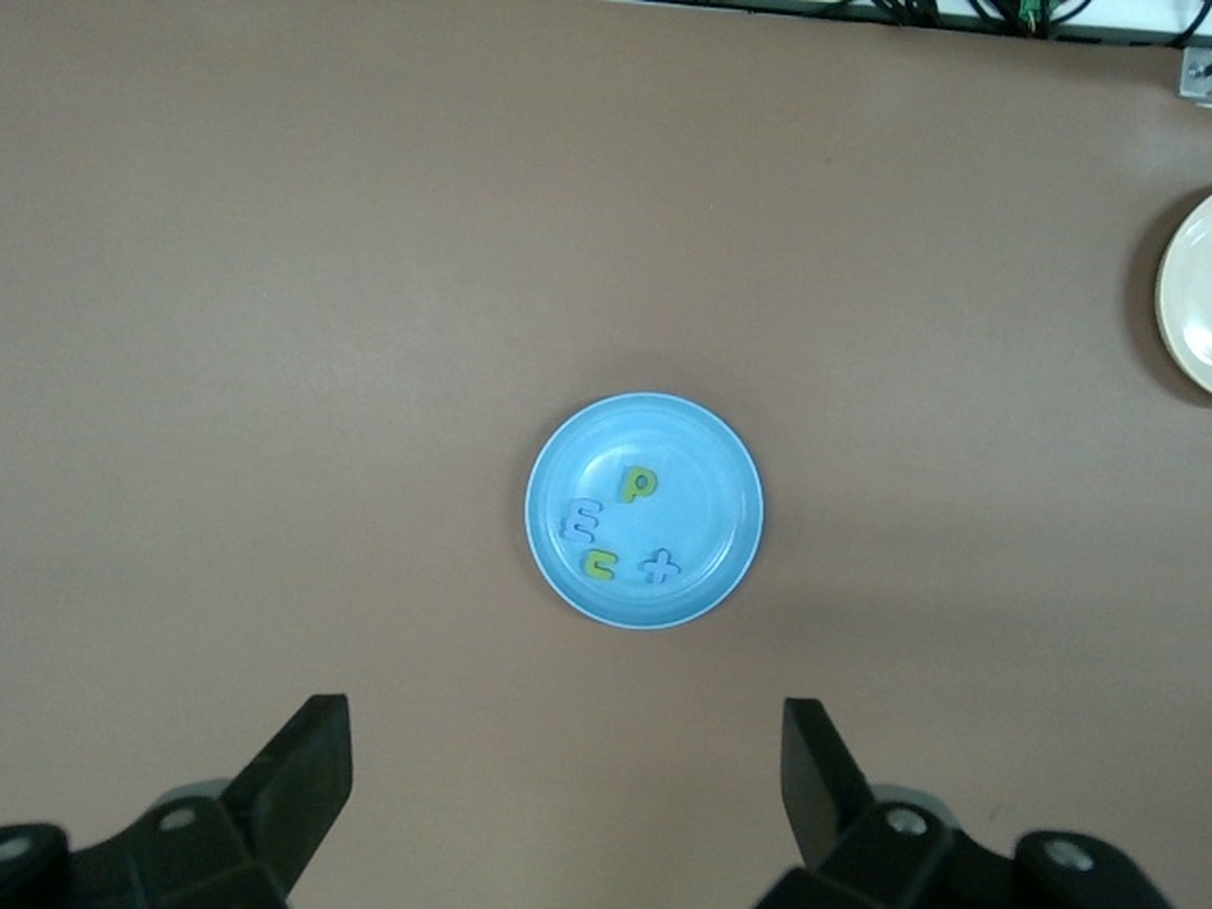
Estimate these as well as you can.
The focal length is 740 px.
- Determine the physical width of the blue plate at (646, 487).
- Somewhere near 19.8cm.
